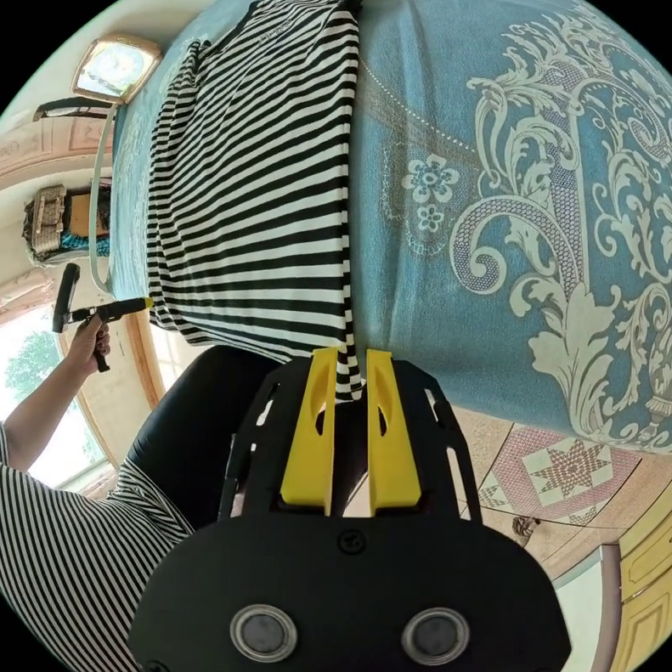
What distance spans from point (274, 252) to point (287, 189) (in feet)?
0.168

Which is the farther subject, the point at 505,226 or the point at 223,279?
the point at 223,279

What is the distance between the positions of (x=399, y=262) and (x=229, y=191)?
186 mm

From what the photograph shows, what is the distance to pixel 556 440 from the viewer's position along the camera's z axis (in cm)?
43.8

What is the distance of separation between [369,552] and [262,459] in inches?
1.65

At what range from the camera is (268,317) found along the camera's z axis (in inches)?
7.81

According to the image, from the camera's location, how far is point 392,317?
14.4cm

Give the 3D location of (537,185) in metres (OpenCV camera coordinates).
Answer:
(0.104, -0.084, 0.083)

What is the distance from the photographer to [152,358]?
2038 mm

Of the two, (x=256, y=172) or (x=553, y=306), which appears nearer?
(x=553, y=306)

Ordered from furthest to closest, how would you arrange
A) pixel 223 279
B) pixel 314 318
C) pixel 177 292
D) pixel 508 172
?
pixel 177 292 → pixel 223 279 → pixel 314 318 → pixel 508 172

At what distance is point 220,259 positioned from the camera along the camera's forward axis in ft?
0.731

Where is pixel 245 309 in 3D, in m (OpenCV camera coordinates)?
(-0.085, -0.025, 0.214)

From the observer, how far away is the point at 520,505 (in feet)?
1.708

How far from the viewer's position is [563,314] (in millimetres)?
89

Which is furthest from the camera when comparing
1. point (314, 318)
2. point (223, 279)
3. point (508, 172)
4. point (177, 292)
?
point (177, 292)

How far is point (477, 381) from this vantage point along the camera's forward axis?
0.407 ft

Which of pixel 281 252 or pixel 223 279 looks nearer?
pixel 281 252

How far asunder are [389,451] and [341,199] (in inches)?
5.68

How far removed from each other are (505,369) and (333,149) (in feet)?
0.577

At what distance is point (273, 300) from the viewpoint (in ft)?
0.624

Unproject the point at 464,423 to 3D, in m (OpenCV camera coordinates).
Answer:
(0.369, 0.247, 0.589)

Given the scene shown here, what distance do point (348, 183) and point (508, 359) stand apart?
0.477 ft
